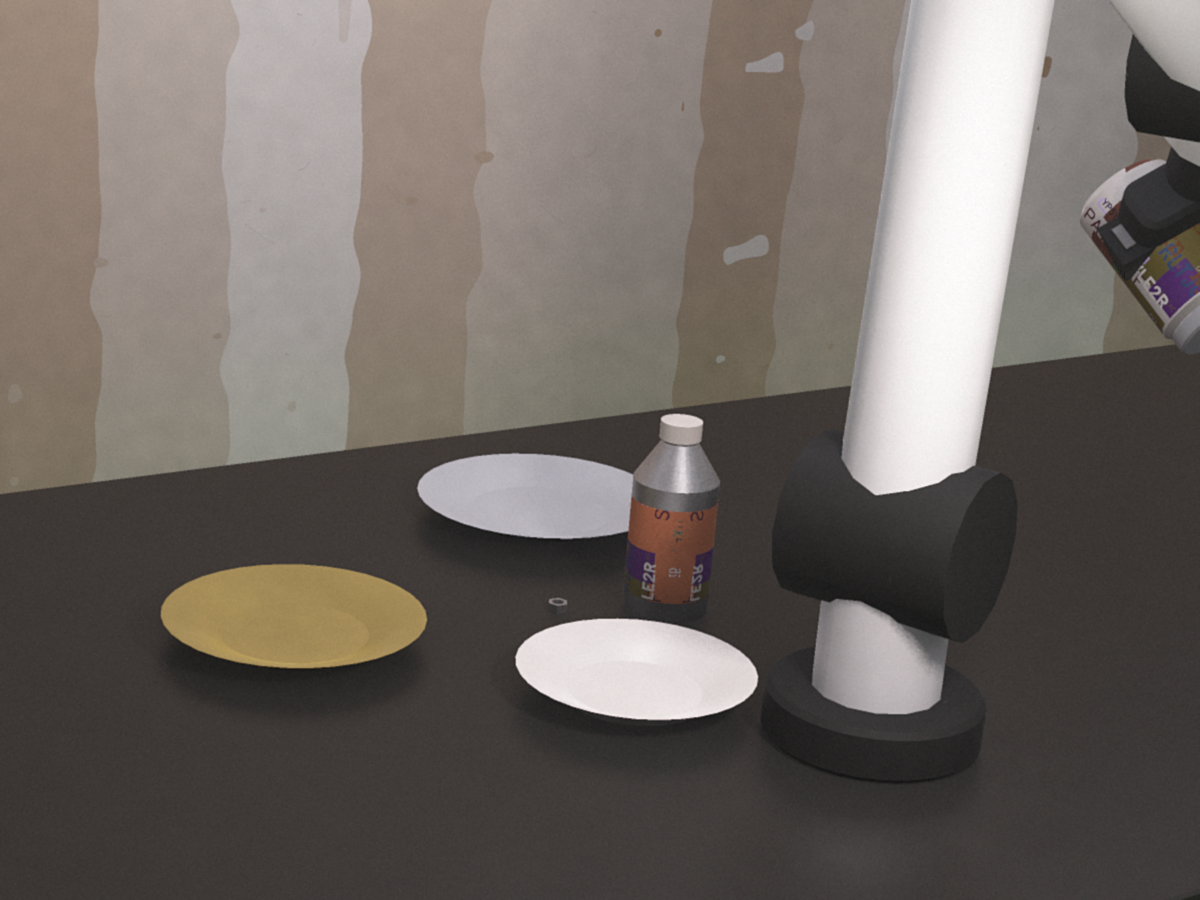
Find the distance between the plate at column 293, row 616 and the camera.
Options: 301 cm | 156 cm
156 cm
What's the 3D distance the point at column 951, row 417 to the plate at column 293, row 616?
Options: 49 cm | 89 cm
49 cm
is the point at column 1003, row 420 closer than 300 cm to the camera
Options: Yes | No
Yes
Length of the straight line joining the bottle at column 672, row 527 and the point at column 577, row 85?
Options: 64 cm | 128 cm
64 cm
At what distance from the camera does the bottle at column 672, row 527 appear?
Options: 159 cm | 310 cm
159 cm
